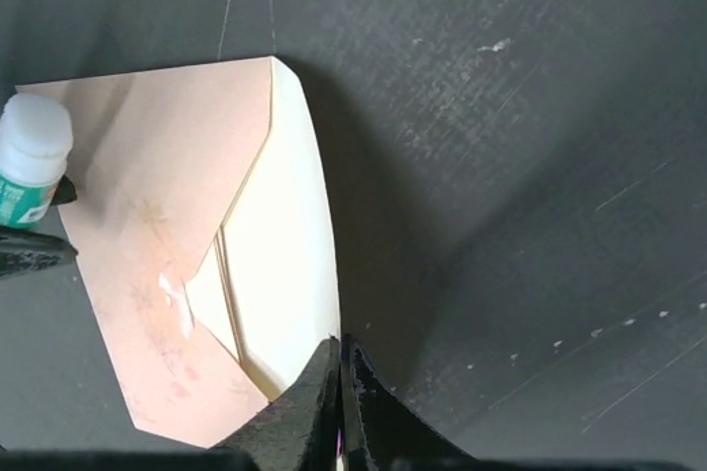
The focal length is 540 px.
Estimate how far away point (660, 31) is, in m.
0.110
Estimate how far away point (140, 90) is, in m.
0.172
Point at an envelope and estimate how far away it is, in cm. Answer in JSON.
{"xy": [196, 223], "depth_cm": 18.6}
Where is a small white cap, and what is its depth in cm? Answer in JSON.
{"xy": [36, 123], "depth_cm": 14.0}
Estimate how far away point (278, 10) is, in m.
0.142
